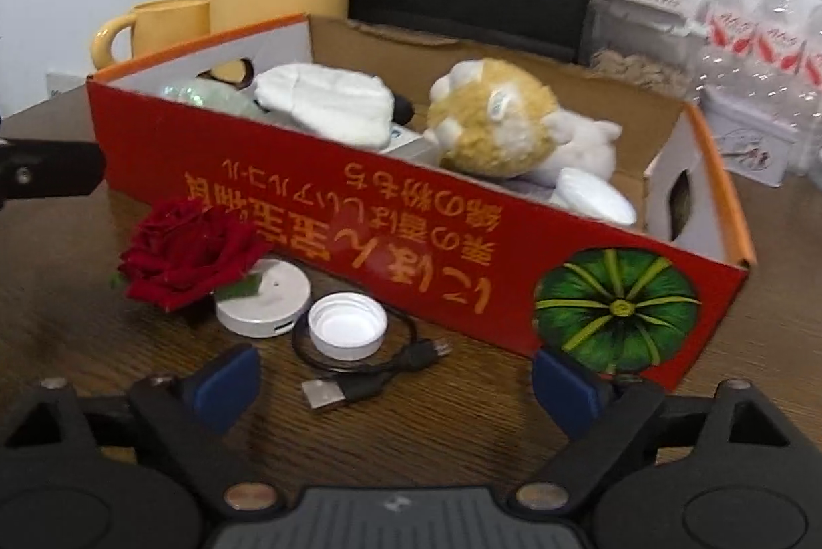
Rebuilding this photo as paper cutout layers, should the yellow mug be placed in front of the white bottle cap at 348,325?

no

Which piece, right or left, would the white bottle cap at 348,325 land in if the picture were sliced top to bottom at a point between the white bottle cap at 348,325 and the yellow mug?

right

Hooking the yellow mug and towing it rightward across the picture would take it which way, away from the centre or toward the centre?

toward the centre

